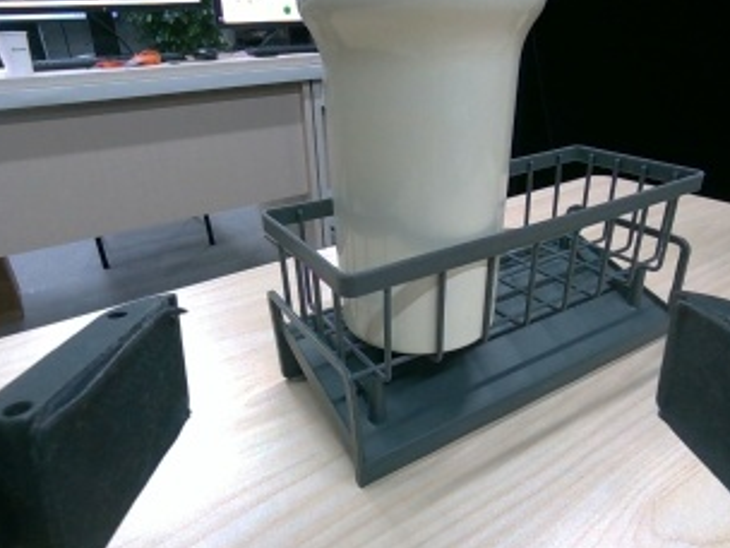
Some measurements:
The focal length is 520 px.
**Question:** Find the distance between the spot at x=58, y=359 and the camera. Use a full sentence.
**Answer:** The distance between the camera and the spot at x=58, y=359 comes out to 0.070 m.

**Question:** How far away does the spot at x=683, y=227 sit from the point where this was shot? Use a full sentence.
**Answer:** The spot at x=683, y=227 lies at roughly 0.486 m from the camera.

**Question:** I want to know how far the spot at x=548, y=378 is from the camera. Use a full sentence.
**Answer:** The spot at x=548, y=378 lies at roughly 0.274 m from the camera.

